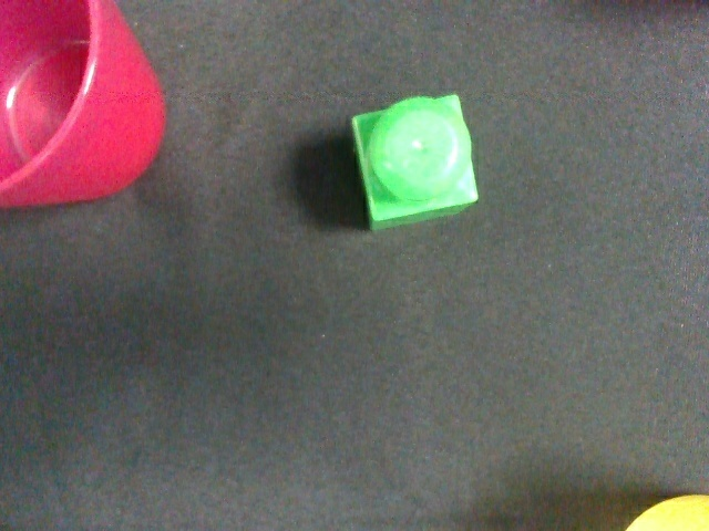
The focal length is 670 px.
[request] Quick one: depth of the small green block @ (415, 160)? Reply in plain English.
[reply] I'd say 175 millimeters.
[request] depth from camera for point (386, 183)
Reply in plain English.
[reply] About 178 millimeters from the camera.
[request] does point (622, 510) sit further than 100 millimeters away from the lens
True or false?
[reply] true
[request] What is the distance between the camera and point (691, 453)? Reply in plain English.
[reply] Around 228 millimeters.
[request] Point (319, 205) is less than 470 millimeters from camera, true? True or false?
[reply] true
[request] Range to point (126, 336)? Reply in plain English.
[reply] That's 233 millimeters.
[request] Can you estimate how far point (386, 183) is from the small green block @ (415, 160)? Reply in plain English.
[reply] Just about 10 millimeters.
[request] camera to point (150, 256) distance pls
Reply in plain English.
[reply] The depth is 233 millimeters.
